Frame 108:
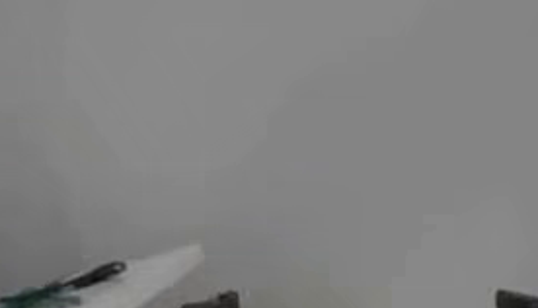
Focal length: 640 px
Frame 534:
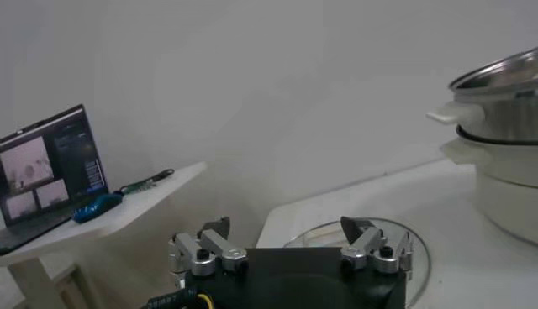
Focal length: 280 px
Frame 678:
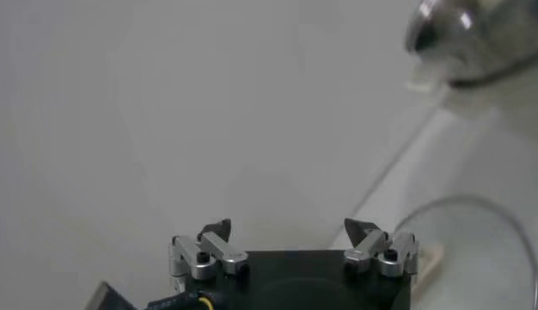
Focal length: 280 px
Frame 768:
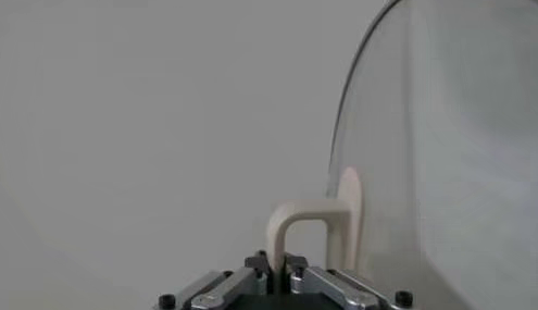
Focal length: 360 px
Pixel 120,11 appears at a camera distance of 53.4 cm.
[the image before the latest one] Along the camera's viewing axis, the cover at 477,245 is 38.5 cm out.
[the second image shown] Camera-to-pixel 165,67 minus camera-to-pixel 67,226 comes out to 26.8 cm.
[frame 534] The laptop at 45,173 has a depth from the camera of 77.1 cm.
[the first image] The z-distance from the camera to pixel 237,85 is 78.8 cm.
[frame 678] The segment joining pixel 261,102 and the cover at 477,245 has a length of 52.1 cm.
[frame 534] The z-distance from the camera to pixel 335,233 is 58.3 cm.
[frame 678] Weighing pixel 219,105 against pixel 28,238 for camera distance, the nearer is pixel 219,105.
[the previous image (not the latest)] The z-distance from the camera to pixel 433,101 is 69.3 cm.
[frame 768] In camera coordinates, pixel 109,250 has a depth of 59.4 cm.
